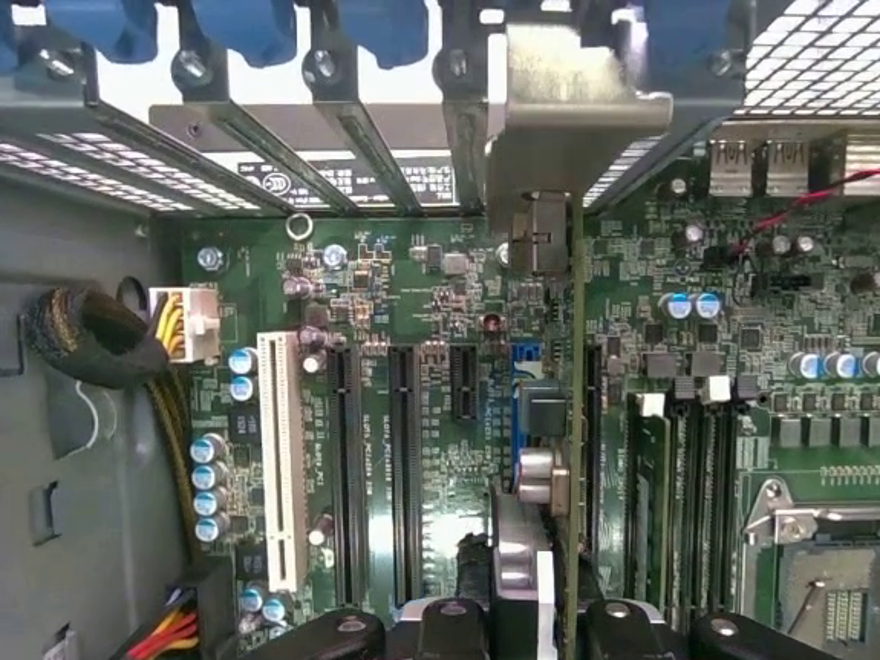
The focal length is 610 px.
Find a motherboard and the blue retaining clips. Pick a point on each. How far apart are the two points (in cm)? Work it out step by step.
Motherboard: at (413, 397), depth ≈ 20.3 cm
Blue retaining clips: at (377, 25), depth ≈ 8.3 cm
Offset across the image ≈ 5.7 cm
Depth offset = 20.3 - 8.3 = 12.0 cm
Straight-line distance = √(offset across the image² + depth offset²) = √(5.7² + 12.0²) = 13.3 cm
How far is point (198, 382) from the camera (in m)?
0.204
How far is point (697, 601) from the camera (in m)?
0.212
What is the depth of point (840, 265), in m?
0.203
